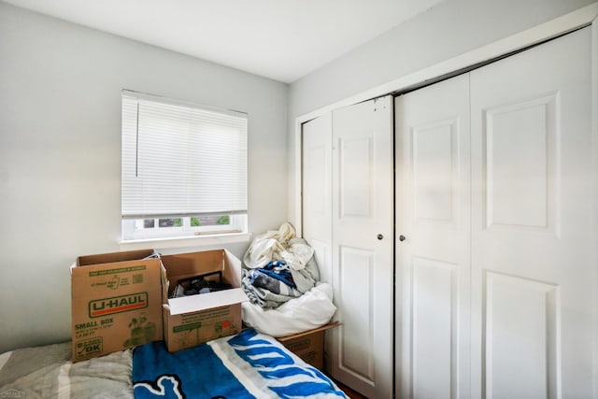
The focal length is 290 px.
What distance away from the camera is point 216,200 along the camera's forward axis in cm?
236

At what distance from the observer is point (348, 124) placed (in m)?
2.14

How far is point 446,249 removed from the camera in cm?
161

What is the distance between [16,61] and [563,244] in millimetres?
2951

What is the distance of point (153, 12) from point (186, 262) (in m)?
1.60

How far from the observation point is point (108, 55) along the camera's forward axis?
1920mm

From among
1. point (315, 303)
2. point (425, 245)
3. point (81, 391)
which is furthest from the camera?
point (315, 303)

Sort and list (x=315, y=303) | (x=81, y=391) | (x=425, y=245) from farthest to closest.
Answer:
1. (x=315, y=303)
2. (x=425, y=245)
3. (x=81, y=391)

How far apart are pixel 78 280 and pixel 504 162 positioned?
216 centimetres

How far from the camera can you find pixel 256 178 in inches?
102

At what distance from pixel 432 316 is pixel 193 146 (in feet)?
6.63

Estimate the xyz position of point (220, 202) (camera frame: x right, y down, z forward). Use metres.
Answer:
(-0.66, 0.02, 2.38)

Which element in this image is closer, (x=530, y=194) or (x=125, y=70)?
(x=530, y=194)

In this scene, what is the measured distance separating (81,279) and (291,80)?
2.21 metres

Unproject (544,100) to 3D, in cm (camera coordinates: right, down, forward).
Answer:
(106, -43, 125)

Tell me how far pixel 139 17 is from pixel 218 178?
1162 millimetres

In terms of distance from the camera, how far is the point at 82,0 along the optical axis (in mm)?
1607

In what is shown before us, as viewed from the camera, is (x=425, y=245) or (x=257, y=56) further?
(x=257, y=56)

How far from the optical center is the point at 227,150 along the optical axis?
241cm

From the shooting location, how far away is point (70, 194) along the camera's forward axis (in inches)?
70.9

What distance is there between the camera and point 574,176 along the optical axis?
46.2 inches

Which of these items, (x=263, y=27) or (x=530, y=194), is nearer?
(x=530, y=194)

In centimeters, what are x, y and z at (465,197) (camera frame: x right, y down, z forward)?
(88, -1, 151)
